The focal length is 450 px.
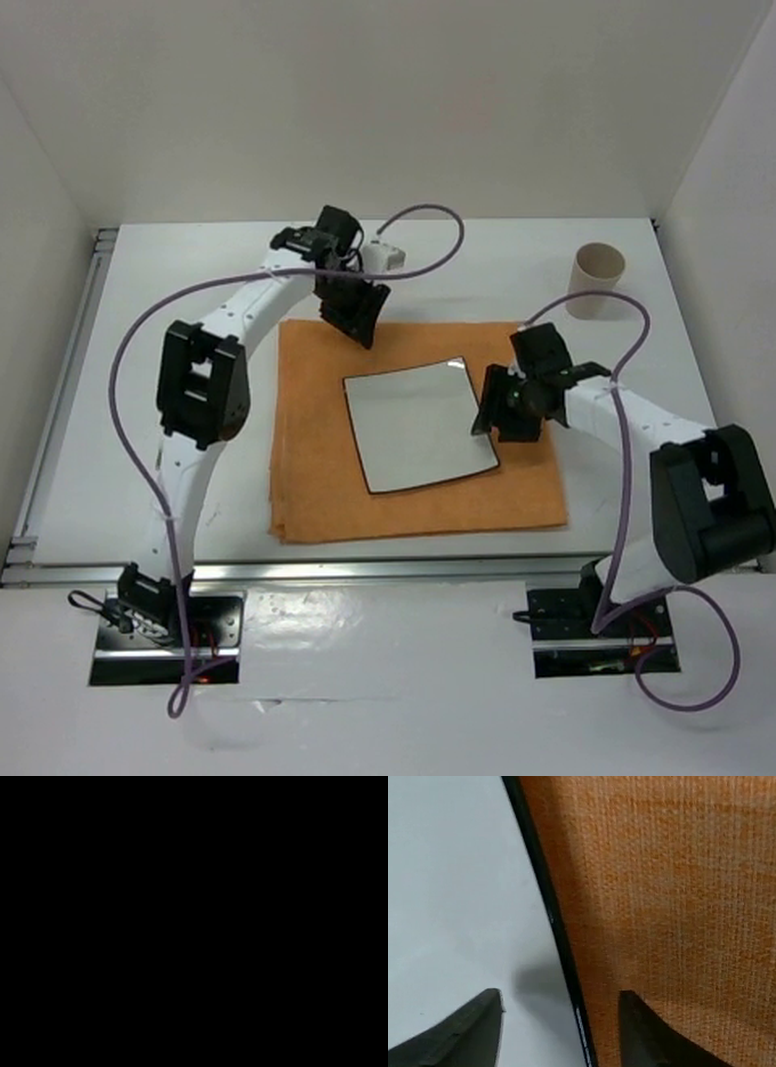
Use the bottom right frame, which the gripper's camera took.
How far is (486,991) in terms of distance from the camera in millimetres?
143

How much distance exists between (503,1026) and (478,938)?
0.040 m

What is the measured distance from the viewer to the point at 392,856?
15.2 cm

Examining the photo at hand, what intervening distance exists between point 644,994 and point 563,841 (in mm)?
55

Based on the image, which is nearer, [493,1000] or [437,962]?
[493,1000]

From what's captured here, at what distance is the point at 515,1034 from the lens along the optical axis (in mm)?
175

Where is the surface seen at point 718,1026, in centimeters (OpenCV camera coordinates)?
(4.2, 3.3, 13.8)

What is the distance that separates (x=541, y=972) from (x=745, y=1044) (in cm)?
7.1

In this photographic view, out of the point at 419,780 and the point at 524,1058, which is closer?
the point at 419,780

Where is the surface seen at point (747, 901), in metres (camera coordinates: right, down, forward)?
(0.043, -0.005, 0.118)

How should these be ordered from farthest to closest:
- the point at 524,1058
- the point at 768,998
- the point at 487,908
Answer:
the point at 524,1058 > the point at 487,908 > the point at 768,998

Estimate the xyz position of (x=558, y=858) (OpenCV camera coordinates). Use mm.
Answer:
(-7, -19, 136)

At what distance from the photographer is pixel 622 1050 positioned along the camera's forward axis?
0.137 m

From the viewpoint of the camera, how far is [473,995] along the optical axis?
0.170m

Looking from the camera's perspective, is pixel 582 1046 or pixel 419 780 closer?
pixel 419 780

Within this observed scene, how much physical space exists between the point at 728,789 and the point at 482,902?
0.085 metres

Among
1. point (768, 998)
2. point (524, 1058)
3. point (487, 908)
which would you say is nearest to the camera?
point (768, 998)

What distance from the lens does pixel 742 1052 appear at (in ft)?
0.453

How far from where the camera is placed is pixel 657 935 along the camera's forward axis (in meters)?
0.134

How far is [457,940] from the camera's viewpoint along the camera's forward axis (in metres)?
0.161

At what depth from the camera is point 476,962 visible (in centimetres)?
16.3

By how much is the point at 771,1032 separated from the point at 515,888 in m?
0.090
